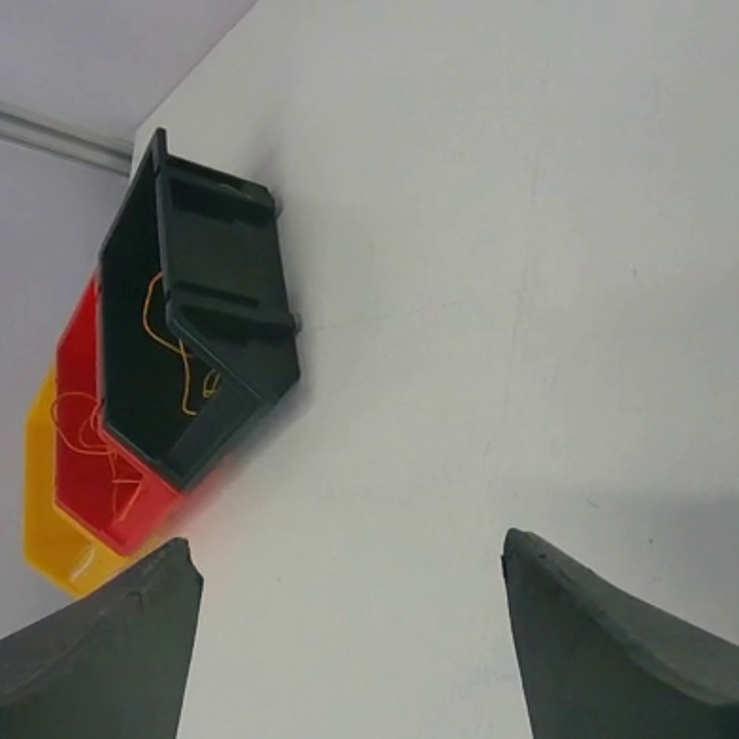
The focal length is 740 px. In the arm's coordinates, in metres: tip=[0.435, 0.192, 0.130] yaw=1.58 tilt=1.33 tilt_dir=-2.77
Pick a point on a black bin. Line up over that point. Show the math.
Black bin: pixel (198, 328)
Going straight down, the gripper lands at: (680, 578)
Error right in the image ≈ -0.211 m
Error up in the image ≈ 0.142 m
Image right, in the arm's axes = (cos(yaw), sin(yaw)) = (cos(1.58), sin(1.58)) = (-0.009, 1.000)
Image up, in the arm's axes = (-sin(yaw), cos(yaw)) = (-1.000, -0.009)
Move = error right × image right + error up × image up = -0.211 × (-0.009, 1.000) + 0.142 × (-1.000, -0.009) = (-0.140, -0.212) m
New position = tip + move = (0.435, 0.192) + (-0.140, -0.212) = (0.295, -0.020) m
Distance to move = √((-0.140)² + (-0.212)²) = 0.254 m
Lined up before the move (within 0.02 m)? 0.254 ≥ 0.02, so no
